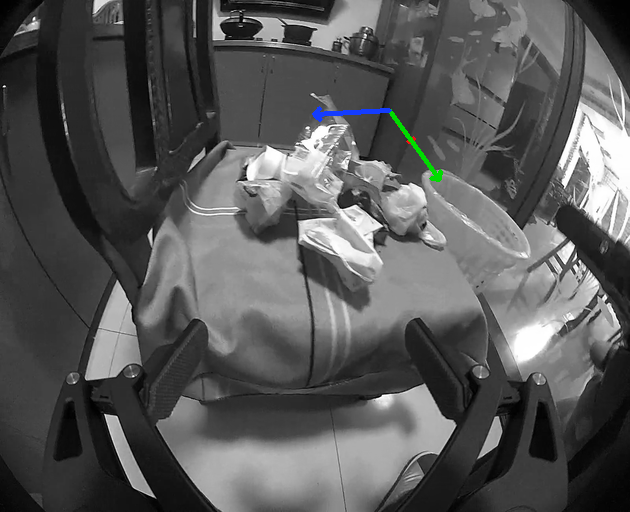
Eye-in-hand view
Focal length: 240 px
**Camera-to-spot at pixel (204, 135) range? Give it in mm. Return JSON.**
{"answer_mm": 333}

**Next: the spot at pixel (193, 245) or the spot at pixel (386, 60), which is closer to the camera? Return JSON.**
{"answer": "spot at pixel (193, 245)"}

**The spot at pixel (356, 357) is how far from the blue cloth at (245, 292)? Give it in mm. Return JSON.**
{"answer_mm": 132}

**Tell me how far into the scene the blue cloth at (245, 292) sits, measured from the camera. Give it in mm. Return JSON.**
{"answer_mm": 229}

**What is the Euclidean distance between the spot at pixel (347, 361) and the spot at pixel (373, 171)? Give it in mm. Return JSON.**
{"answer_mm": 298}

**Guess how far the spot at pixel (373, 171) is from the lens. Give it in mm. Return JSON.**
{"answer_mm": 380}

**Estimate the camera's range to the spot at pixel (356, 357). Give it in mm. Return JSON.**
{"answer_mm": 232}

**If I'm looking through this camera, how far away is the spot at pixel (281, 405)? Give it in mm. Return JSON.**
{"answer_mm": 508}

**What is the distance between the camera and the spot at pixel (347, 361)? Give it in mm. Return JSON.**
{"answer_mm": 232}

